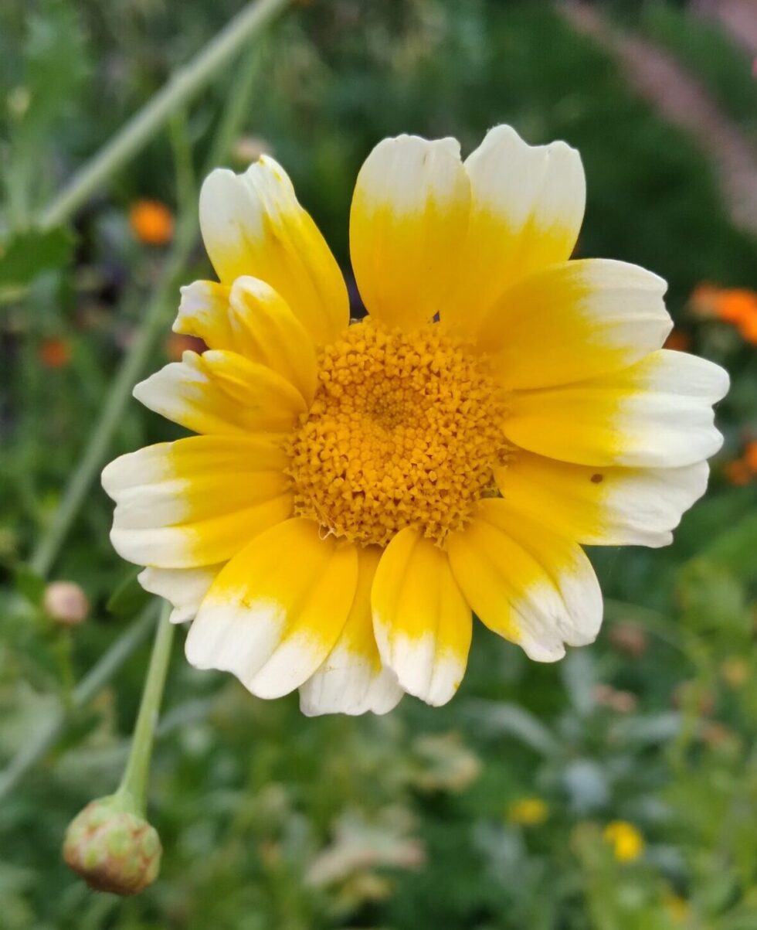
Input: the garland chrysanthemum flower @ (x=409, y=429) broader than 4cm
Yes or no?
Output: yes
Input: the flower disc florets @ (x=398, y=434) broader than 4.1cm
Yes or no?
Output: no
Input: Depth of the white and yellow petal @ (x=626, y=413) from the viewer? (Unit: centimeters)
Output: 12.0
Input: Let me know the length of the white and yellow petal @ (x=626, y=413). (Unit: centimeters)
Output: 1.8
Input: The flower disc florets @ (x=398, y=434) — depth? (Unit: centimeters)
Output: 12.9
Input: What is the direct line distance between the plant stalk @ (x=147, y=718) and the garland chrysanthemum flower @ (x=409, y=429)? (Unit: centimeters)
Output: 3.4
